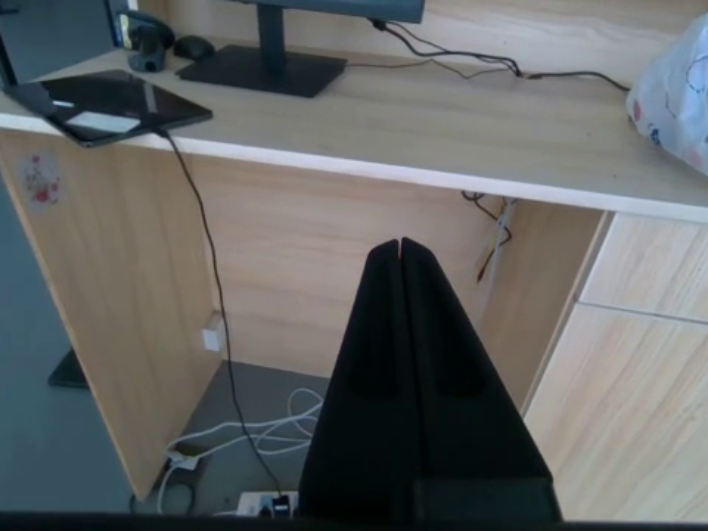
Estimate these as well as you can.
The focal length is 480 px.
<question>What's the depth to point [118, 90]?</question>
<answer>Roughly 65.2 cm from the viewpoint.</answer>
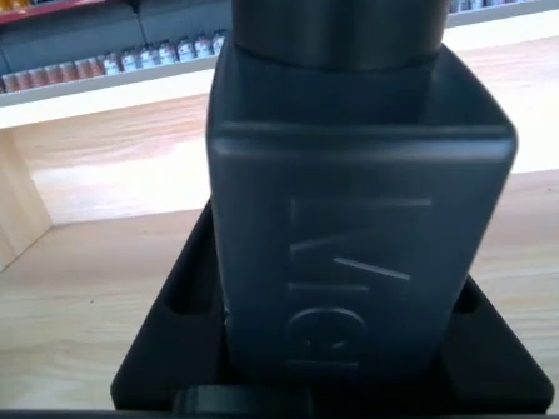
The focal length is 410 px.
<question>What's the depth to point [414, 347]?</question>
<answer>Roughly 7.0 cm from the viewpoint.</answer>
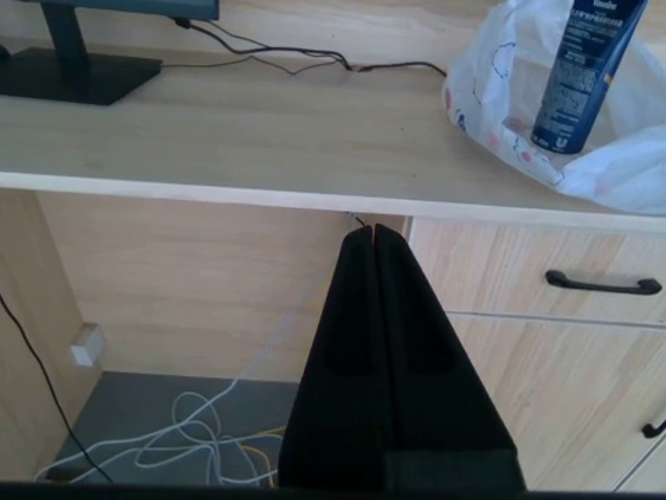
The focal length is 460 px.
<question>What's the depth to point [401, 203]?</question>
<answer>Roughly 45.3 cm from the viewpoint.</answer>
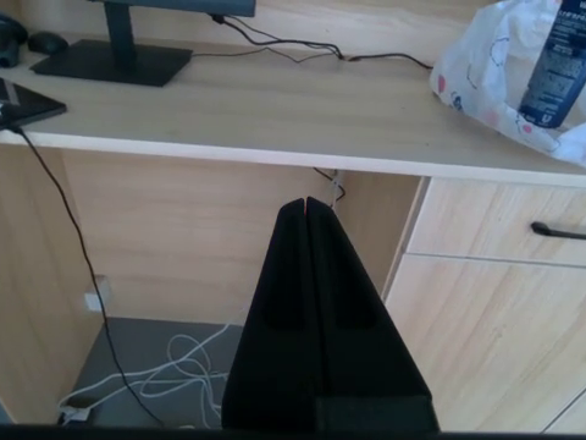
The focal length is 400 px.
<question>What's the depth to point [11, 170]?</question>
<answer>Roughly 82.8 cm from the viewpoint.</answer>
